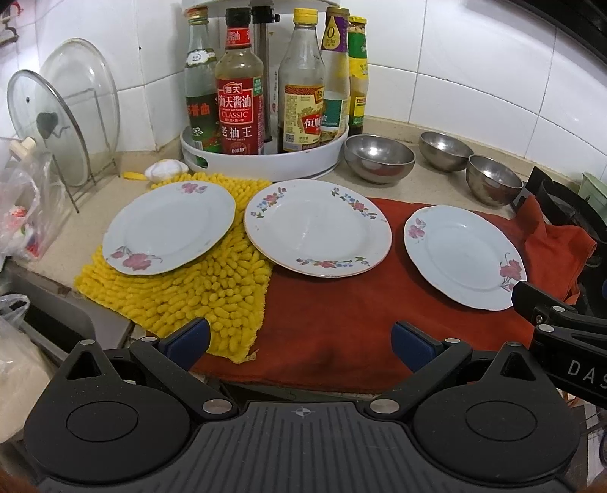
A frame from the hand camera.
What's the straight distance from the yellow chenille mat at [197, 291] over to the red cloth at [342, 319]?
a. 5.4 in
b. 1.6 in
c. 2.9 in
a
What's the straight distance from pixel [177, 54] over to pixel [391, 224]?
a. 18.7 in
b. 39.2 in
a
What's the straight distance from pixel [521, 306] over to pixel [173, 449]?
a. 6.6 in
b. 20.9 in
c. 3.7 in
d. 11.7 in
a
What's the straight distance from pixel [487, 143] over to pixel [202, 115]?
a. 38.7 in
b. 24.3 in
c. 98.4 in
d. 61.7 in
b
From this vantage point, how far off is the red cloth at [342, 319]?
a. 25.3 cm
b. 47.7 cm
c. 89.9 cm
a
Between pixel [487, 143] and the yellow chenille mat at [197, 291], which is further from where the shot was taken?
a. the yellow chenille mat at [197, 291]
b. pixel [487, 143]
b
